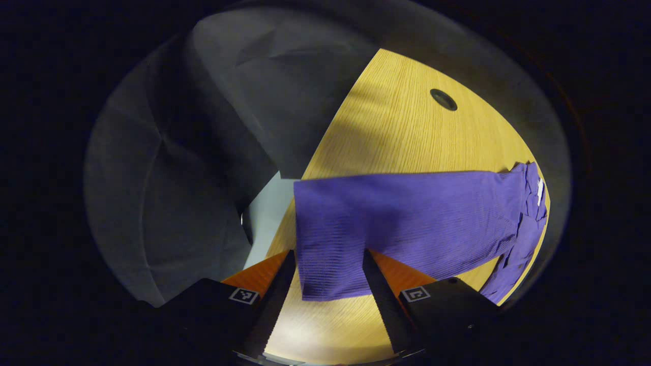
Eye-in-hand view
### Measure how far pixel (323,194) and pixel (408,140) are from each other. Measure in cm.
Straight line: 10.9 cm.

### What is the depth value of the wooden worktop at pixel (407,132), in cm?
Roughly 14.9 cm.

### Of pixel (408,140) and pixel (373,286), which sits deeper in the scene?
Pixel (408,140) is more distant.

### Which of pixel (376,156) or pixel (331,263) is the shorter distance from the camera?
Pixel (331,263) sits closer.

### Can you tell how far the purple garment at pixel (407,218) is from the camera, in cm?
The purple garment at pixel (407,218) sits about 13.7 cm away.

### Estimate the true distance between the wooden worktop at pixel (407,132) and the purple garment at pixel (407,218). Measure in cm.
approx 10.2 cm

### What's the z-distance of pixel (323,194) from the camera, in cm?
Around 14.0 cm.

